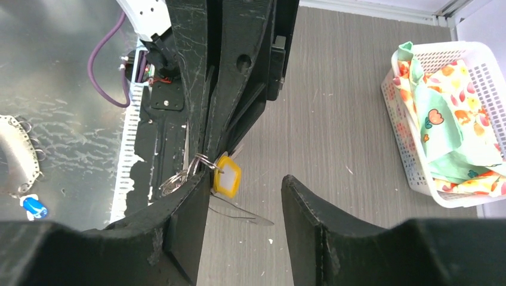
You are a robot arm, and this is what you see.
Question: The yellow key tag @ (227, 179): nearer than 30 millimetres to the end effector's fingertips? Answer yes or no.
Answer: yes

